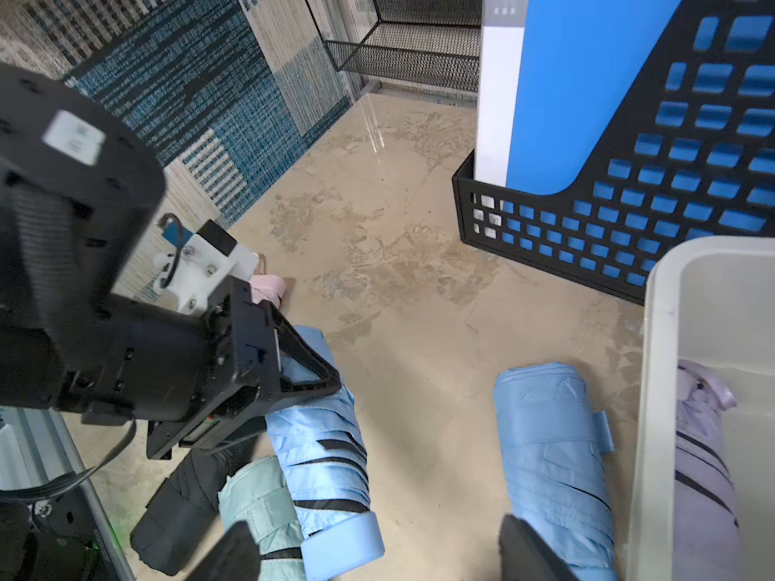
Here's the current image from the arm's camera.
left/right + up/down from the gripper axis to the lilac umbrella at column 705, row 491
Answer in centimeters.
19.4 centimeters to the right; 9.2 centimeters down
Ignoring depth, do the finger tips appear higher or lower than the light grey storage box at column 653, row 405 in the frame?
Lower
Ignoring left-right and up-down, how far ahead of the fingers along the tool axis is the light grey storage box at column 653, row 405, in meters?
0.083 meters
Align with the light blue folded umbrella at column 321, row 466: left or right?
Left
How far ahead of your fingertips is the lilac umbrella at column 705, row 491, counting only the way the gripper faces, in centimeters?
9.8 centimeters
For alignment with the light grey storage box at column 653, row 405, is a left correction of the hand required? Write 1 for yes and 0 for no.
0
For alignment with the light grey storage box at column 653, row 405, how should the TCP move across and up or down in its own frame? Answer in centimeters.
13.0 centimeters to the right; 2.1 centimeters down
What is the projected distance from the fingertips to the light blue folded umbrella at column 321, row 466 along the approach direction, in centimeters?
9.9 centimeters
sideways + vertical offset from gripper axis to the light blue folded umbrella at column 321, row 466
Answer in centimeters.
3.4 centimeters to the left; 7.5 centimeters down
